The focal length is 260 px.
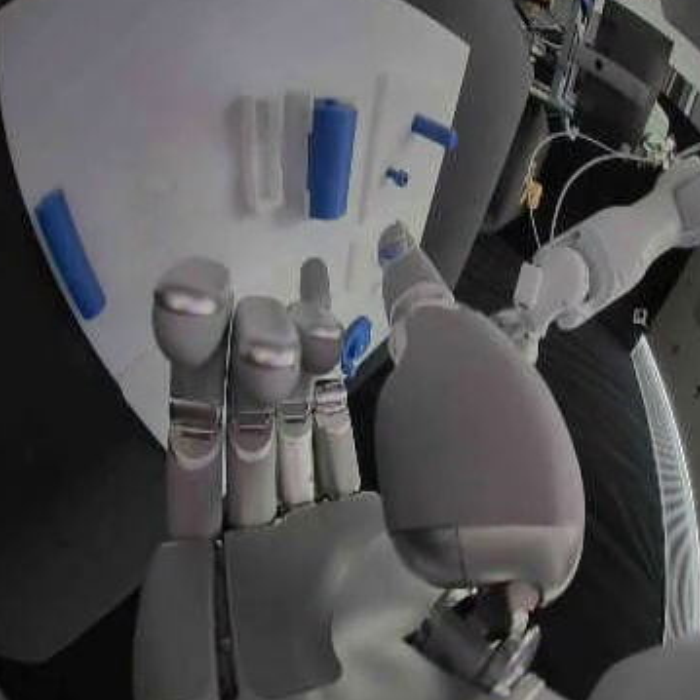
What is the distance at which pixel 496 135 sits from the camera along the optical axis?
411 mm

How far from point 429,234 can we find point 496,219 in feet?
3.658

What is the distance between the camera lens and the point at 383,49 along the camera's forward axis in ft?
0.488

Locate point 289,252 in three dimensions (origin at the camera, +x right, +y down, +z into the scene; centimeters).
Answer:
(-4.9, -6.2, 20.1)

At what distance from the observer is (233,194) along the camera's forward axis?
13.9 cm

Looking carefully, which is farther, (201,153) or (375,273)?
(375,273)

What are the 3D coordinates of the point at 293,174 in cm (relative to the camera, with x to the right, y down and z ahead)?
(-3.9, -9.7, 16.3)

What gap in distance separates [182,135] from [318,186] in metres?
0.087

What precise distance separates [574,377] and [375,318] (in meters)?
1.748

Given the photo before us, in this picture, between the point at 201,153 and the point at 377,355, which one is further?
the point at 377,355

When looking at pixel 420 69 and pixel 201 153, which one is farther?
pixel 420 69

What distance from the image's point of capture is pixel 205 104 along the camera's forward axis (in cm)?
9.8

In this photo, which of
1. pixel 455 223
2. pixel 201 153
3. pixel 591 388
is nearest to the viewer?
pixel 201 153

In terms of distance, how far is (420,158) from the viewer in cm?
26.4

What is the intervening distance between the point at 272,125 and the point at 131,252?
0.099 m

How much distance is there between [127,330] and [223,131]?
0.108 m

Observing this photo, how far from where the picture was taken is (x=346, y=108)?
13.0 centimetres

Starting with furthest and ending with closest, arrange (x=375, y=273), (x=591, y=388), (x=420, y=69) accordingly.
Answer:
(x=591, y=388), (x=375, y=273), (x=420, y=69)

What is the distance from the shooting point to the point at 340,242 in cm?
24.4

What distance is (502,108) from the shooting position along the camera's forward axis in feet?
1.198

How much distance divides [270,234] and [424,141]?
19.8 centimetres

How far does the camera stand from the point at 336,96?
14.9 centimetres

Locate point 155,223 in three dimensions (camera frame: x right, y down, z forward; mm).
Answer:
(-105, -54, 111)
